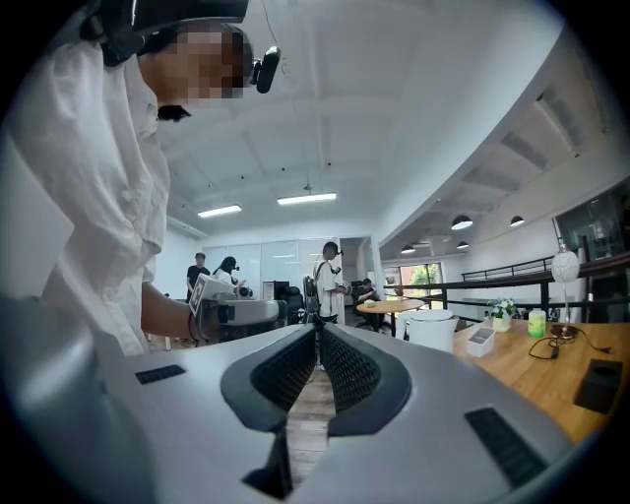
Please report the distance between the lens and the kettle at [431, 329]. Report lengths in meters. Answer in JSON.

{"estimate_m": 0.32}

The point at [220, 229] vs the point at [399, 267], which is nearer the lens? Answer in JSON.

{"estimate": "point at [220, 229]"}

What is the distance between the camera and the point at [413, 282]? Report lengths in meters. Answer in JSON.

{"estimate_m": 5.62}

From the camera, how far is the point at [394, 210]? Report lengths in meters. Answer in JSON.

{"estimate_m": 2.88}

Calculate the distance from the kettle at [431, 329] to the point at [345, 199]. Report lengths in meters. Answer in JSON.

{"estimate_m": 4.32}

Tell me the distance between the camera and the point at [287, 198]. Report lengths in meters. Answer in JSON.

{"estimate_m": 2.90}

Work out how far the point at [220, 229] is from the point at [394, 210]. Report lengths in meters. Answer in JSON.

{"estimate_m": 4.98}

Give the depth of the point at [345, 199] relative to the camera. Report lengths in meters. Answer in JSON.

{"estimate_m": 4.24}

